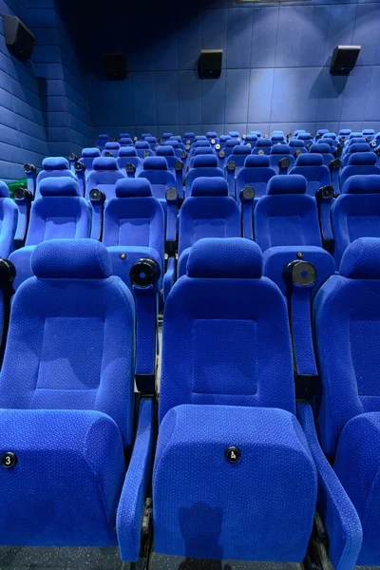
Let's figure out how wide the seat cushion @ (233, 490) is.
0.5m.
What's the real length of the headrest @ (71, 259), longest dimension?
0.3m.
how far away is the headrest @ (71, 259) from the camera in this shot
1.4m.
